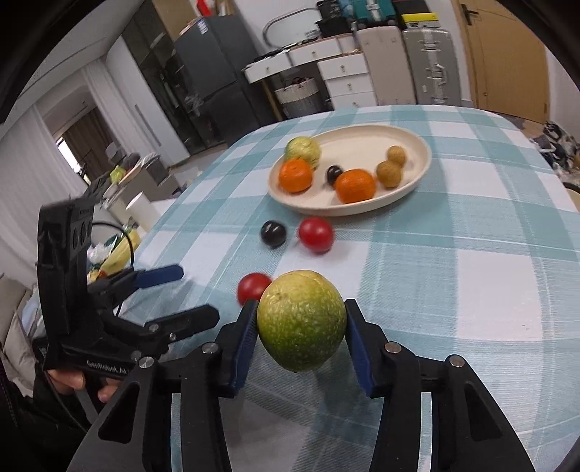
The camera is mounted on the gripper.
If someone said the white dresser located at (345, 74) is farther from the camera than the red fruit located at (315, 231), would they be right or wrong? right
If the two objects were actually the same size, which would look bigger in the image, the white dresser or the red fruit located at (315, 231)? the red fruit
Plotting raw top-origin pixel (x, y) centers on a standard y-up chart, which point sits nearer the chart's top, the white dresser or the red fruit located at (315, 231)? the red fruit
